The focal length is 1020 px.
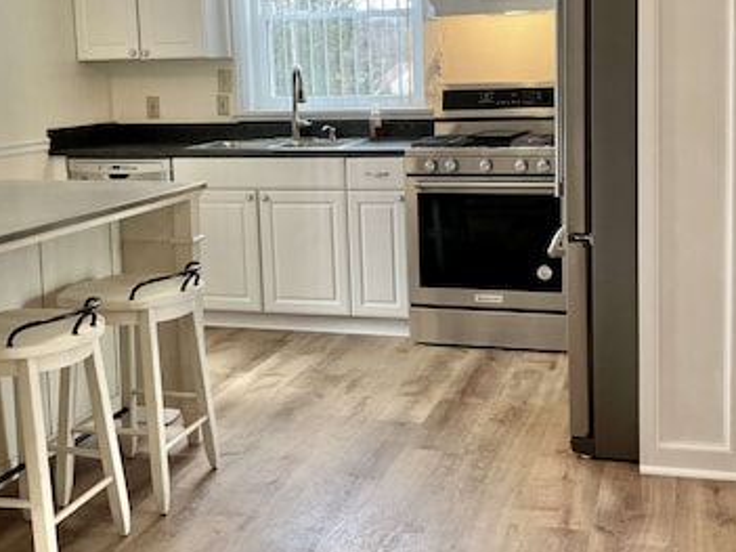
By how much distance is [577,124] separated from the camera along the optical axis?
123 inches

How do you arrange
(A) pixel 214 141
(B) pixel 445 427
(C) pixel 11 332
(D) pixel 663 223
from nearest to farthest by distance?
(C) pixel 11 332 < (D) pixel 663 223 < (B) pixel 445 427 < (A) pixel 214 141

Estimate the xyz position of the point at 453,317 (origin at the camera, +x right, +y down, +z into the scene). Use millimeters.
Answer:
(387, 186, 4624)

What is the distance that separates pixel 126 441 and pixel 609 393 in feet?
5.29

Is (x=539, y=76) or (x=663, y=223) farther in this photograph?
(x=539, y=76)

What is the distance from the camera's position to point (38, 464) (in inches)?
99.5

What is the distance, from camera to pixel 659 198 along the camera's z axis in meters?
2.99

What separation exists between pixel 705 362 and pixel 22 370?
75.7 inches

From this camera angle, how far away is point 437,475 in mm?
3235

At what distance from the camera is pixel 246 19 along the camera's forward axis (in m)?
5.39

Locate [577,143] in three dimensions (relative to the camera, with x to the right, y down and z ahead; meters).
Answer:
(0.65, -0.41, 3.13)

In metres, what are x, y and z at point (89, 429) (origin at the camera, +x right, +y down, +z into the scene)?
(-0.94, 0.51, 3.47)

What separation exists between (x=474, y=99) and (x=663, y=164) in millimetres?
2033

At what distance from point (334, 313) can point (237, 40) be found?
5.28ft

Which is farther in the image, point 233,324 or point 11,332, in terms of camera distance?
point 233,324

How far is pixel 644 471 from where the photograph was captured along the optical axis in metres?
3.18

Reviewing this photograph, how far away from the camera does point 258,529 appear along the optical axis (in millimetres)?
2903

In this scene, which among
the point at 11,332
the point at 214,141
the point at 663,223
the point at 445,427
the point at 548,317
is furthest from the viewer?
the point at 214,141

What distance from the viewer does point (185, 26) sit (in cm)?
519

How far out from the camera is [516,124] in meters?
4.87

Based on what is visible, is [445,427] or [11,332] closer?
[11,332]

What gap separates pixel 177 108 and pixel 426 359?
7.03ft

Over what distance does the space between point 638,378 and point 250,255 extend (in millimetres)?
2277
